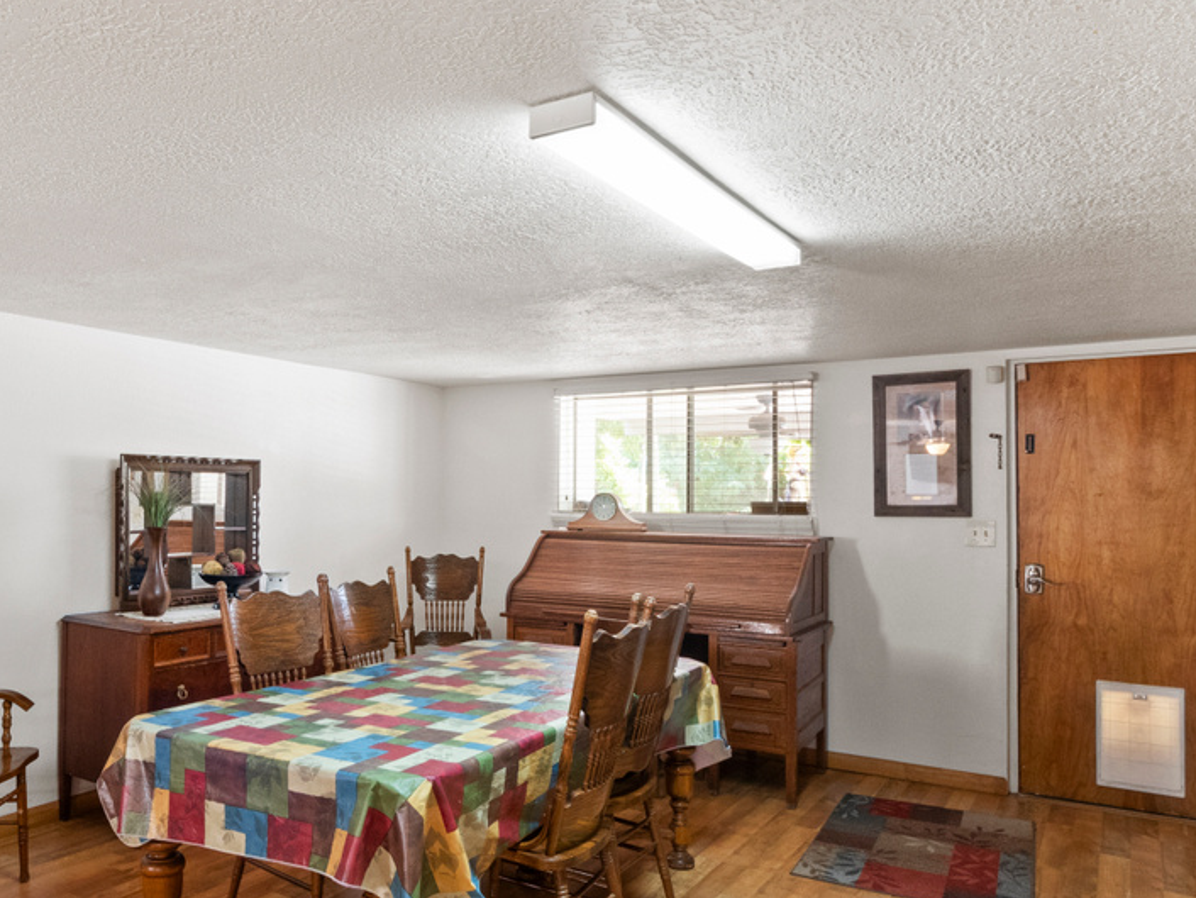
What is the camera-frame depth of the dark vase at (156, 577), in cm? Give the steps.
Edge pixels: (152, 527), (155, 616)
True size parallel to the image plane: about 37.3 cm
Apparent size = sqrt((155 - 152)^2 + (616 - 527)^2) = 89 px
Focal length: about 980 px
Distance = focal length * true size / apparent size = 980 * 37.3 / 89 = 410.7 cm
